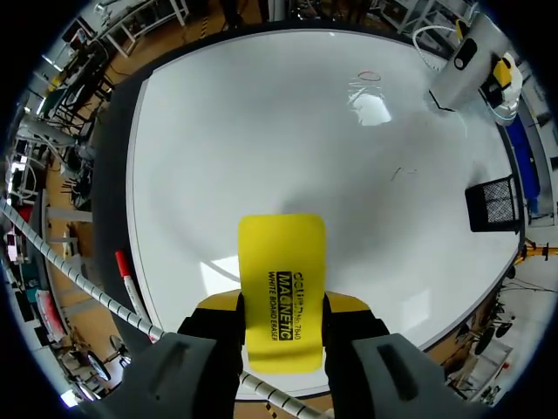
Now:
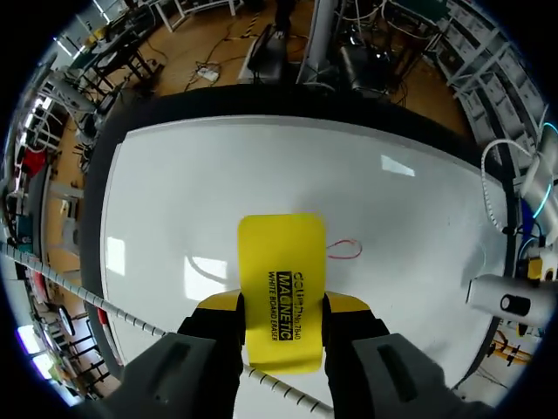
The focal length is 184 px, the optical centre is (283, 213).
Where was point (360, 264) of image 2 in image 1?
[385, 84]
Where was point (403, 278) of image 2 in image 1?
[418, 97]
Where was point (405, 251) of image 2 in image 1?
[409, 82]
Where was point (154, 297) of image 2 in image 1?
[212, 155]
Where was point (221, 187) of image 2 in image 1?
[269, 57]
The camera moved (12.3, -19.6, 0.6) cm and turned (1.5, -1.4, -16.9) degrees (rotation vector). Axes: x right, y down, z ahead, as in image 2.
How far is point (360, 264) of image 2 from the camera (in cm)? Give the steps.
Same point in image 1: (385, 84)
Lens distortion: too large to triangulate
Depth by eye: about 19.1 cm
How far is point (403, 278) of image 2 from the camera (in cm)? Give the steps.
Same point in image 1: (418, 97)
Lens distortion: too large to triangulate
Depth by eye: about 18.7 cm
